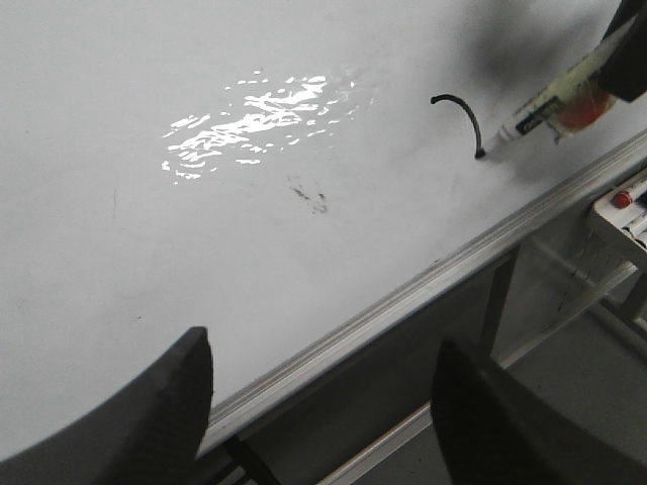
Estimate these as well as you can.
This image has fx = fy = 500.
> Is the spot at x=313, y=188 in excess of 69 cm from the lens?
nope
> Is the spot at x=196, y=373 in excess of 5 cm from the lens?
yep
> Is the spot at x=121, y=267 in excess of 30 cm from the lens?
nope
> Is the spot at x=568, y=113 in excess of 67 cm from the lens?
nope
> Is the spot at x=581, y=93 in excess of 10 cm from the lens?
yep
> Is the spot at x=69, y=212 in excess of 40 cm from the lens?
nope
